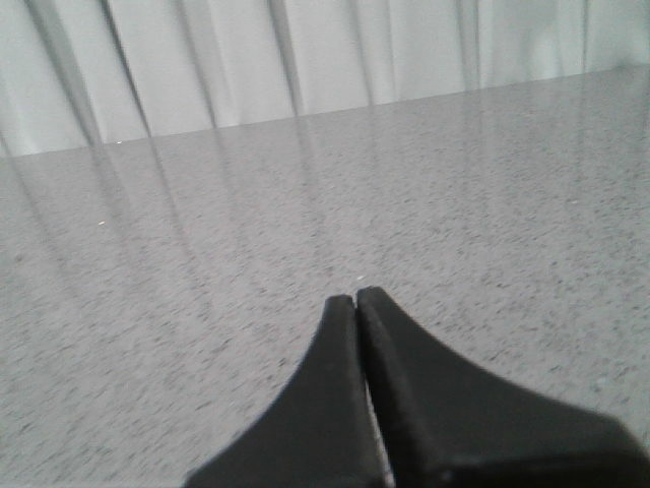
Prompt: In this picture, how far from the camera is the surface at (x=43, y=27) in centimeters? Just the number.
Response: 70.3

Prompt: How far back from the lens is the surface at (x=599, y=72) in centimeters? Just the number.
Response: 70.4

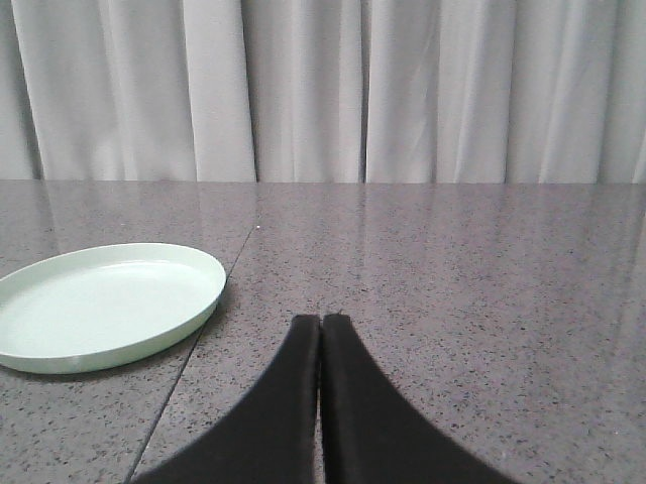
Prompt: In this picture, how far from the camera is the surface at (x=544, y=112) in centimeters? Just the number.
Response: 76.8

Prompt: How far back from the lens is the surface at (x=248, y=124) in centimeters? Just the number.
Response: 74.8

